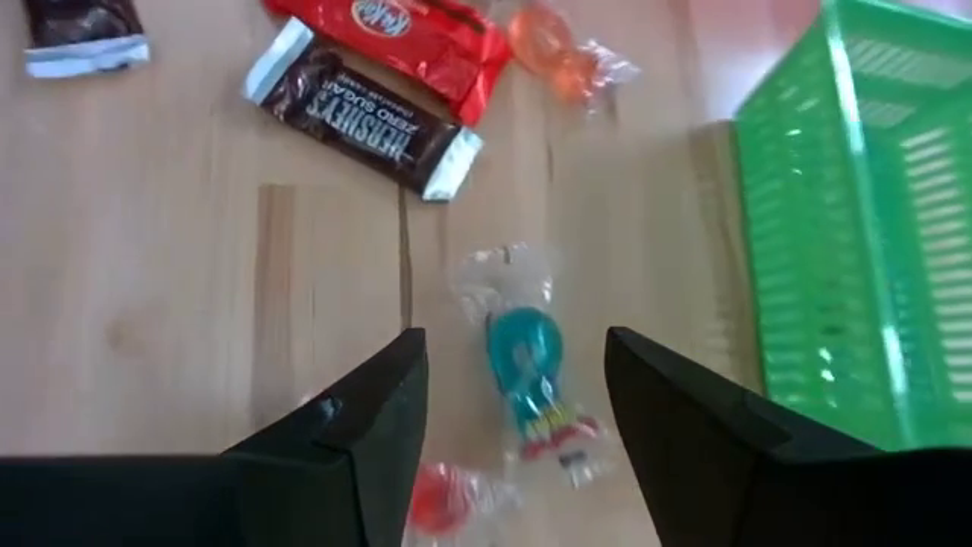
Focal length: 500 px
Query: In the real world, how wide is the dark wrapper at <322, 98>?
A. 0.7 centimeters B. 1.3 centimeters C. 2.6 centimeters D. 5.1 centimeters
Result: C
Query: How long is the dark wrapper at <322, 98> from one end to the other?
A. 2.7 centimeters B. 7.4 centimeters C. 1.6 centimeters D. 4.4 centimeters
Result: B
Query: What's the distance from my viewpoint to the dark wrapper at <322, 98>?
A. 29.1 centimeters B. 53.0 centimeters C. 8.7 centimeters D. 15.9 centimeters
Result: D
